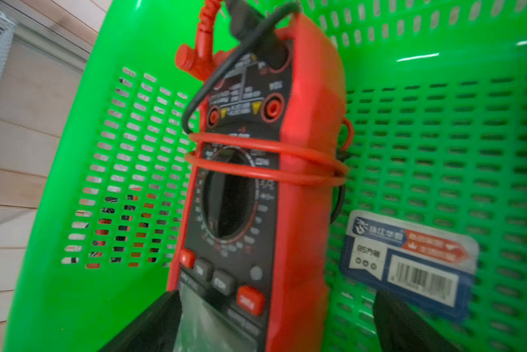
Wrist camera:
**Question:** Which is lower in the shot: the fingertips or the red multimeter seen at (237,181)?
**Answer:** the fingertips

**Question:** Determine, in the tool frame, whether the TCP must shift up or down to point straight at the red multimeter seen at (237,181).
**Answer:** up

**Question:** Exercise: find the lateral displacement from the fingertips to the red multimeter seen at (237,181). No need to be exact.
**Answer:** left: 2 cm

